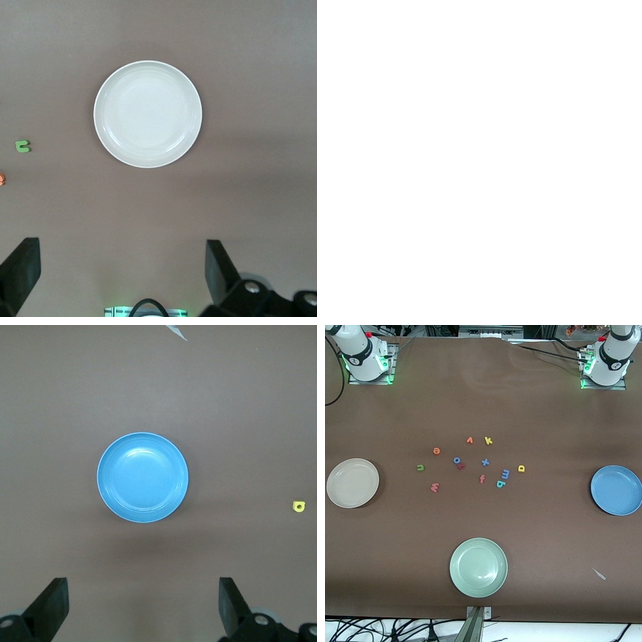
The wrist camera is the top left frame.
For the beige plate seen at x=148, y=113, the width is 19.9 centimeters.
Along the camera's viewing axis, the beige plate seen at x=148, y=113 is 53.7 centimeters out.
